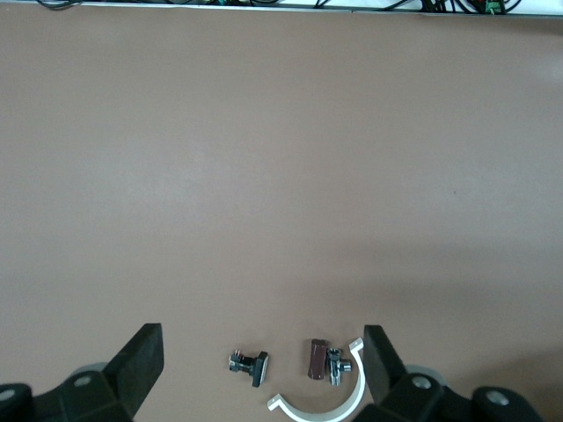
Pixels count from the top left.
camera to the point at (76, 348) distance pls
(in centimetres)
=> 60.5cm
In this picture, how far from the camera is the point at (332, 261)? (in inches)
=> 23.6in
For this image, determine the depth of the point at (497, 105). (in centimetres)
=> 59.3cm
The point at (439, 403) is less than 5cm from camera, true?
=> no
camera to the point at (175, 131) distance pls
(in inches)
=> 23.5in
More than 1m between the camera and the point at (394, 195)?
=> no
